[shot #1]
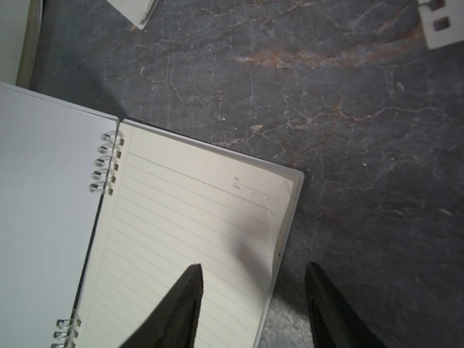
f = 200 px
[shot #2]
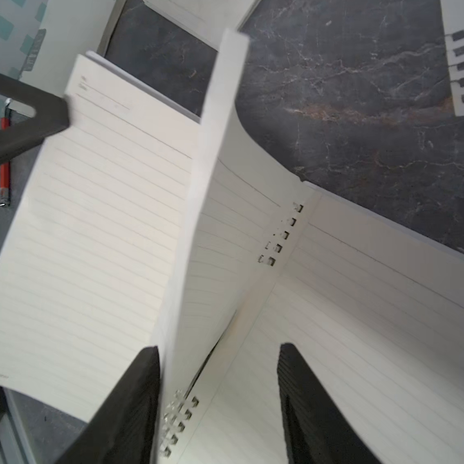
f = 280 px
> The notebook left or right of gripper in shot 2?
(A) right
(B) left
(A) right
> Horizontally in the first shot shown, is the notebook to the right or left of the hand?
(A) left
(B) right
(A) left
